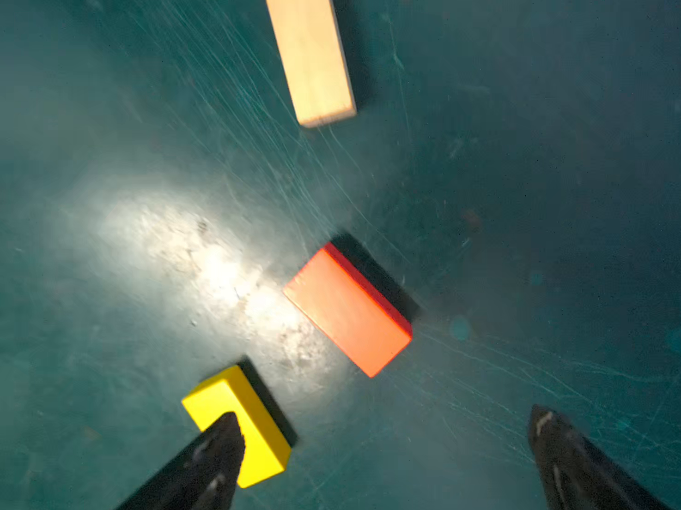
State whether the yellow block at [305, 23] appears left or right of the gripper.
Left.
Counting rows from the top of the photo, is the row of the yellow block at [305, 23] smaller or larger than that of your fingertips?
Smaller.
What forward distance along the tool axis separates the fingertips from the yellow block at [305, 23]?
0.092 metres.
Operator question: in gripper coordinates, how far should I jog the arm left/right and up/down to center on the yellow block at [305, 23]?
0.036 metres left / 0.115 metres up.
